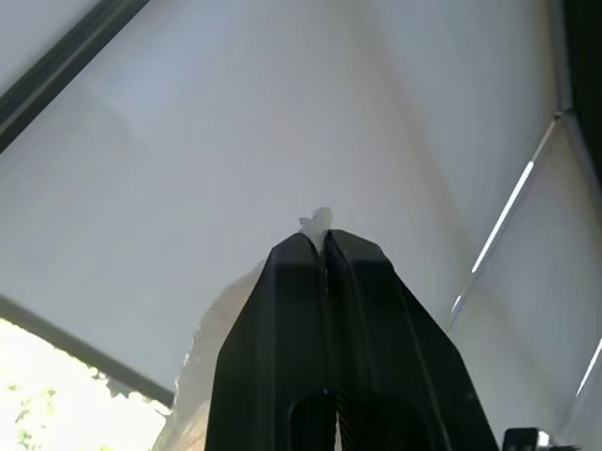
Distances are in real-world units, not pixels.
(1) How far is the spot at pixel column 138, row 383 away from the spot at pixel column 450, row 377? Use a full sentence.
Solution: Measured point to point, the spot at pixel column 138, row 383 and the spot at pixel column 450, row 377 are 81.8 cm apart.
(2) Estimate the camera's range to the spot at pixel column 450, row 377. Use a full sentence.
Solution: Measured from the camera, the spot at pixel column 450, row 377 is 6.6 cm away.
(3) Camera distance of the spot at pixel column 299, row 279? Use a full sentence.
Solution: Seen from the camera, the spot at pixel column 299, row 279 lies at a depth of 7.9 cm.
(4) What depth does the camera see the spot at pixel column 435, row 372 at? Use a full sentence.
Solution: The photo places the spot at pixel column 435, row 372 at a depth of 6.6 cm.
(5) how far the spot at pixel column 129, row 25 from the spot at pixel column 299, row 279
Use a full sentence.
Solution: A straight line from the spot at pixel column 129, row 25 to the spot at pixel column 299, row 279 would be 71.3 cm long.
(6) how far away is the spot at pixel column 73, row 39 from the camera in this shot
Use a full sentence.
Solution: Along the camera's viewing axis, the spot at pixel column 73, row 39 is 60.7 cm out.
(7) depth from camera for the spot at pixel column 129, row 25
Use a full sentence.
Solution: The spot at pixel column 129, row 25 appears at a camera distance of 67.8 cm.
